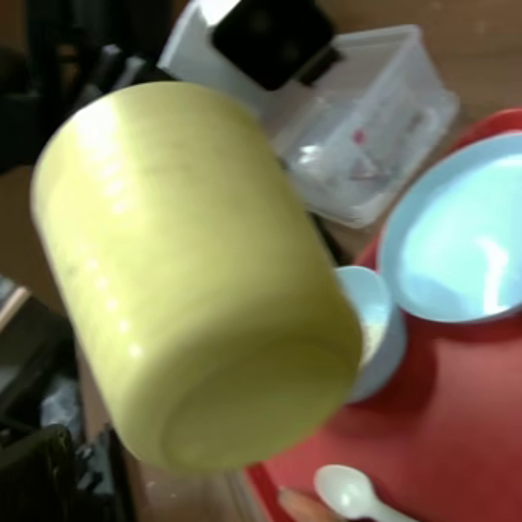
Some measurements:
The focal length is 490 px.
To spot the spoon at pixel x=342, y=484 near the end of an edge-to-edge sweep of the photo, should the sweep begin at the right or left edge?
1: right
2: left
2: left
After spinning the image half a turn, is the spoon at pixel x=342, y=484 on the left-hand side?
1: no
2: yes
2: yes
